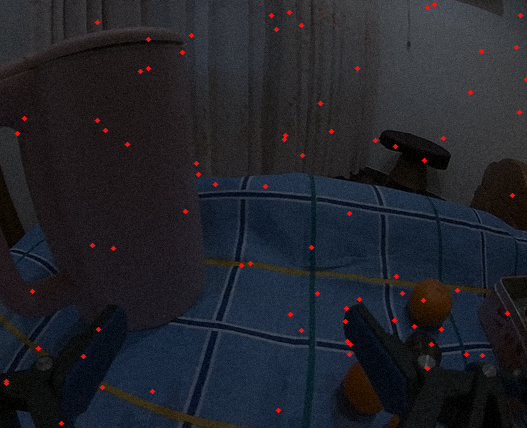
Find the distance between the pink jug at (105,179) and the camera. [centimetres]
12.7cm
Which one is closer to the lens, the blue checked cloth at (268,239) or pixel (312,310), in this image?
Pixel (312,310)
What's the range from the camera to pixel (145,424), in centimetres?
11.4cm
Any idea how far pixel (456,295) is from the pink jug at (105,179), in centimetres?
34.4cm
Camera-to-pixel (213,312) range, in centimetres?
20.7cm
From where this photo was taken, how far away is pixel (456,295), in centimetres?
22.9cm
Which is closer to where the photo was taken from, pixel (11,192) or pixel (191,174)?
Pixel (191,174)
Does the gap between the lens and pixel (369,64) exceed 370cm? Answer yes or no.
No
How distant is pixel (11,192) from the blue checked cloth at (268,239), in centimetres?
76.9cm
